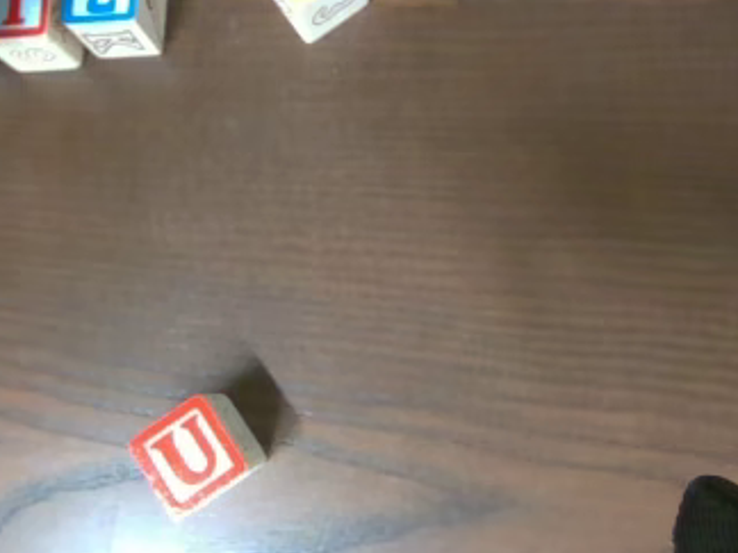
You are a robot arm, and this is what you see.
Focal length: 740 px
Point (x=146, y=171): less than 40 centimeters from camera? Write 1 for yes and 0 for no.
1
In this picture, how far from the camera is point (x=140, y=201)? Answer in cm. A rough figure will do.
About 28 centimeters from the camera.
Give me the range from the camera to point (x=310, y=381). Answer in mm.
267 millimeters, roughly.
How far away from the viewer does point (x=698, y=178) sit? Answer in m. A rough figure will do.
Around 0.27 meters.
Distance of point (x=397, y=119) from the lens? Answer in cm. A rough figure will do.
Close to 28 centimeters.
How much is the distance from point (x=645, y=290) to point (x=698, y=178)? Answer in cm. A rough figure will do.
The distance is about 4 centimeters.
